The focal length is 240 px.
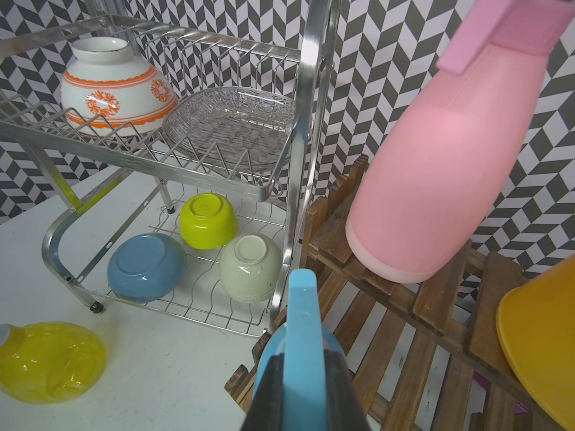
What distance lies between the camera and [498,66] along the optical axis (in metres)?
0.11

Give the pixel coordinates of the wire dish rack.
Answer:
[312,112]

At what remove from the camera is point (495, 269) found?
22.2 centimetres

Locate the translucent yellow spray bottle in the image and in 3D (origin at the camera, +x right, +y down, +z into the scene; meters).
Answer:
[47,361], at (-0.291, 0.164, 0.275)

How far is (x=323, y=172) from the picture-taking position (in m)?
0.51

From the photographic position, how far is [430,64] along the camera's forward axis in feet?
1.06

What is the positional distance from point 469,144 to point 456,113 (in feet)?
0.05

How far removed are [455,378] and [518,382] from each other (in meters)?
0.14

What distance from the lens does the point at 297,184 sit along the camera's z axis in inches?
9.80

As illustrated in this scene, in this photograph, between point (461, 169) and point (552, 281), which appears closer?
point (461, 169)

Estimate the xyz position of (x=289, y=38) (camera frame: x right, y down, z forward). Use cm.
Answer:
(0.2, -26.1, 38.7)

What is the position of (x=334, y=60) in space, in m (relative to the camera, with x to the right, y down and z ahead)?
(0.071, -0.219, 0.376)

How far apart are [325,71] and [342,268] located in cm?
26.2

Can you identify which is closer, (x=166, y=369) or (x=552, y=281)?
(x=552, y=281)

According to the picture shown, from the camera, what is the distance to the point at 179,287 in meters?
0.44

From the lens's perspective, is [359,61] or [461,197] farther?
[359,61]

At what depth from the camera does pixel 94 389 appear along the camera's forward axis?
332 millimetres

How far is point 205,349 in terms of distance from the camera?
0.38 meters

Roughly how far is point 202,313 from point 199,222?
15.2 cm
